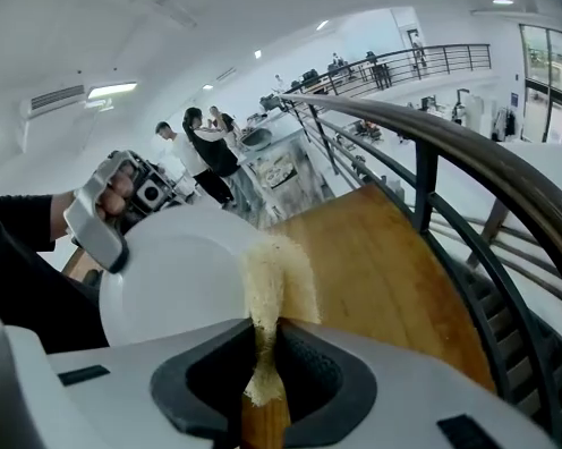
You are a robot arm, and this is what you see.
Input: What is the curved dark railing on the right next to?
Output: The railing is next to a brown wooden surface.
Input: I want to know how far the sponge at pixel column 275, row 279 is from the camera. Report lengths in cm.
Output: 10 centimetres
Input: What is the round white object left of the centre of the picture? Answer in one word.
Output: Plate
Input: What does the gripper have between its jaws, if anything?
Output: It is holding a pale yellow, sponge-like piece of material.
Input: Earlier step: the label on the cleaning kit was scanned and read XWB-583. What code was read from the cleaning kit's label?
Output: The label read XWB-583.
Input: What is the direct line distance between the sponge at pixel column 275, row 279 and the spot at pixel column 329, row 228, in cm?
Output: 56 centimetres
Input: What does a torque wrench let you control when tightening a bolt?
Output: How much torque is applied
